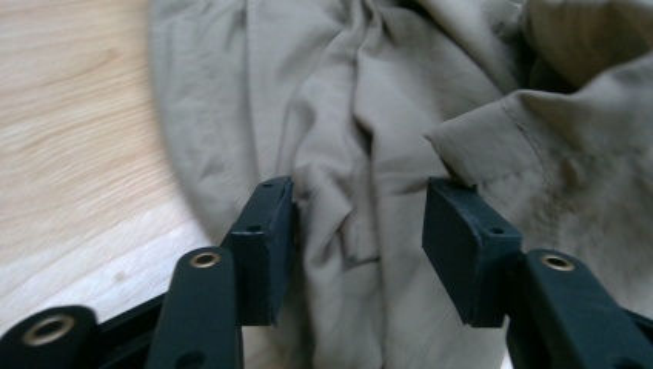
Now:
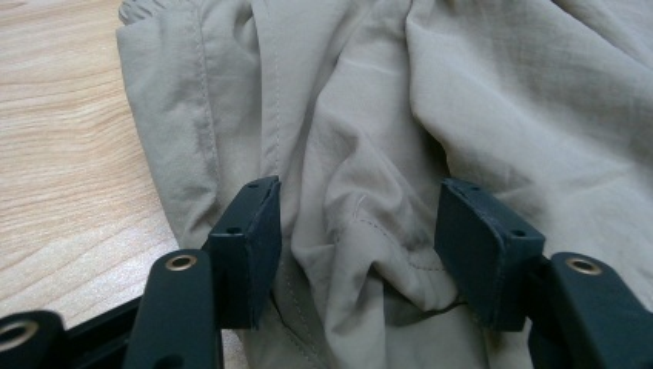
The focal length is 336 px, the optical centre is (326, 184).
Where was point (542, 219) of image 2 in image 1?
hidden
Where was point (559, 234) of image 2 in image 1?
hidden
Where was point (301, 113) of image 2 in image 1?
[237, 130]
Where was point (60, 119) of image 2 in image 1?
out of view
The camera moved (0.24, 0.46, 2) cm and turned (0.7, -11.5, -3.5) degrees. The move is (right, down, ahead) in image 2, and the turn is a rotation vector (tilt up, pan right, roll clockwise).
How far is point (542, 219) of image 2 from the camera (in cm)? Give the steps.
Same point in image 1: hidden, so can't triangulate
Estimated depth ≈ 9.8 cm
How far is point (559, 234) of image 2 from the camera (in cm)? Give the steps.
Same point in image 1: hidden, so can't triangulate
Estimated depth ≈ 9.6 cm
